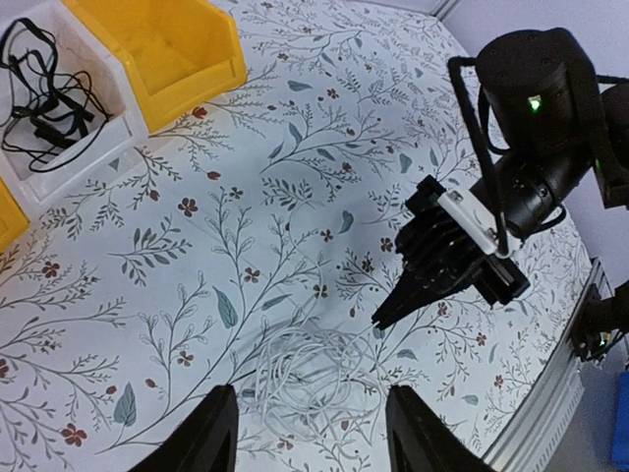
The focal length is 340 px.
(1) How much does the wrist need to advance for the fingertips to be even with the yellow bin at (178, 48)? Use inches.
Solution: Roughly 12.4 inches ahead of the tips.
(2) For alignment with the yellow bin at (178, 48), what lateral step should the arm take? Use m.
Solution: Maybe 0.152 meters left.
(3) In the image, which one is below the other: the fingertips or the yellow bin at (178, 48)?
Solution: The fingertips appear below the yellow bin at (178, 48) in the image.
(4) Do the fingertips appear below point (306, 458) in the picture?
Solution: No.
